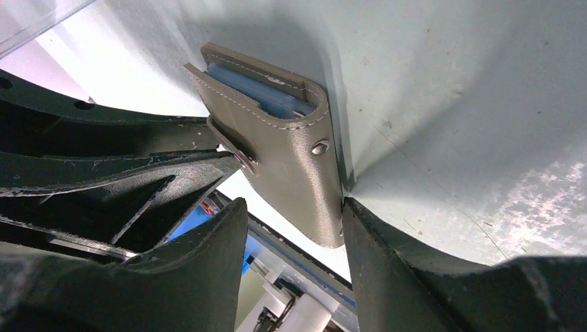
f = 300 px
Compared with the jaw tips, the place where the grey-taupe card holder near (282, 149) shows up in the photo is higher.
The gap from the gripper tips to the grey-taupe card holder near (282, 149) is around 5.0 centimeters.
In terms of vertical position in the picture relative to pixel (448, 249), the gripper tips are further up.
